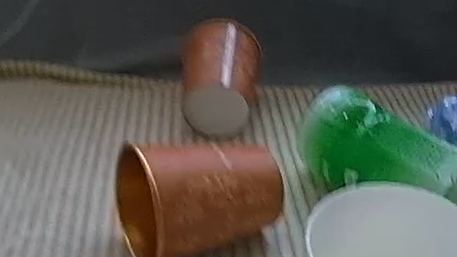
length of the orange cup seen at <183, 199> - 10cm.
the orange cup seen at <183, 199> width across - 6cm.
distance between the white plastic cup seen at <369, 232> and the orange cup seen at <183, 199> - 10cm.
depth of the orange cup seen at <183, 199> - 26cm.
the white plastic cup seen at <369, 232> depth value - 21cm.
